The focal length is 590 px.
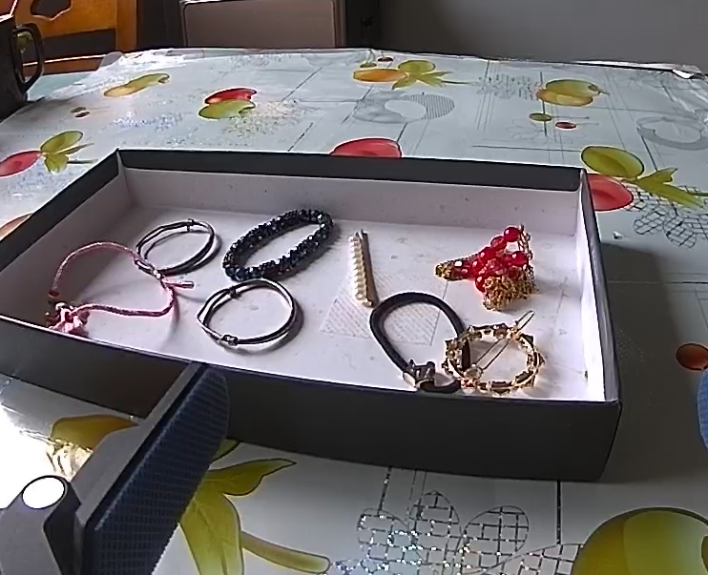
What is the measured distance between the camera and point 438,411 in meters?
0.175

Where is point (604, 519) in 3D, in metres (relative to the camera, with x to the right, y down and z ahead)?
(0.078, 0.079, 0.170)

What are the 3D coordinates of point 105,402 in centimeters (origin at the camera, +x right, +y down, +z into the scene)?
(-10.6, 5.0, 23.0)

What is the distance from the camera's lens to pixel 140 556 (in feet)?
0.244

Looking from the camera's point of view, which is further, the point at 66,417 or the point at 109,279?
the point at 109,279

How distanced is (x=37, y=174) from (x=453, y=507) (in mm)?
434

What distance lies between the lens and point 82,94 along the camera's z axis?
633 mm

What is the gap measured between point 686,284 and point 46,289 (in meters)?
0.345

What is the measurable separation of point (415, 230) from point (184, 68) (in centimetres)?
49.3

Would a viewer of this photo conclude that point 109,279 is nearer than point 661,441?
No

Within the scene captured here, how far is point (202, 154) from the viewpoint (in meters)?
0.344

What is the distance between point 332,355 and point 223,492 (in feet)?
0.254

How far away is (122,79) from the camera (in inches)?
26.15

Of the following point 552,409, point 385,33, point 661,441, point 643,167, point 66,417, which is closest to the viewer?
point 552,409

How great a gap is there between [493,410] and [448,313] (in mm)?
94

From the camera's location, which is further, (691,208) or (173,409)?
(691,208)

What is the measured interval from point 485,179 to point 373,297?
0.299 feet

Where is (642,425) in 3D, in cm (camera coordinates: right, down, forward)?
(10.6, 5.5, 19.9)

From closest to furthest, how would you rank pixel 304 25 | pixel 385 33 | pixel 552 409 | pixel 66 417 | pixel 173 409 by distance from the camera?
pixel 173 409
pixel 552 409
pixel 66 417
pixel 304 25
pixel 385 33

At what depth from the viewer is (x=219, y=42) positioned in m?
1.188

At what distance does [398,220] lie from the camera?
12.95 inches

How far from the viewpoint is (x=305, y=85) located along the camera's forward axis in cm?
57.4

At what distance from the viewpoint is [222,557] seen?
0.577ft
